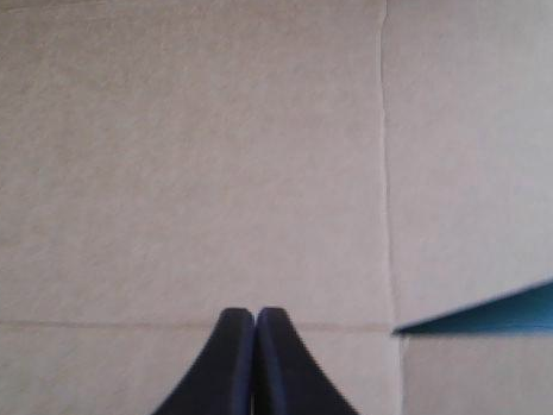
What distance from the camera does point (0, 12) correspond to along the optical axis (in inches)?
13.66

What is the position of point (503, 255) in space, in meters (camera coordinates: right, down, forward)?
(0.095, 0.020, 0.254)

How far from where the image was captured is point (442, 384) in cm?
22.5

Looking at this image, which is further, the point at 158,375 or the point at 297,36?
the point at 297,36

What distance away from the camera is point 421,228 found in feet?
0.857

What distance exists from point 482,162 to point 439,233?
0.044 meters

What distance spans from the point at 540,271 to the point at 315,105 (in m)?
0.127

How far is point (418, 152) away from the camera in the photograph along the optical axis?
0.925 ft

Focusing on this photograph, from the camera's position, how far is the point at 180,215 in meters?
0.271

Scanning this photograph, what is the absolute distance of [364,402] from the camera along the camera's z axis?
22.3 centimetres

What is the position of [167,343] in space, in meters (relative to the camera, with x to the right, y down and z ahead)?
(-0.045, 0.056, 0.241)

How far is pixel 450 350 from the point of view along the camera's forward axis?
23.2 cm

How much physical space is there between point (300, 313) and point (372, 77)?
133 mm

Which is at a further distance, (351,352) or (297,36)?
(297,36)

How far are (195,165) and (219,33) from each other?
0.295 ft

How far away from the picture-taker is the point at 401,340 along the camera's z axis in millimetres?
235

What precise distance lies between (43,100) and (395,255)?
201 millimetres

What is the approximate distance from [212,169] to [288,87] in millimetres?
63

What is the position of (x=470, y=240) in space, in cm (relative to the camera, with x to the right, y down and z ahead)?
(8.3, 1.4, 25.7)

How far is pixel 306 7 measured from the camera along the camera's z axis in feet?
1.103
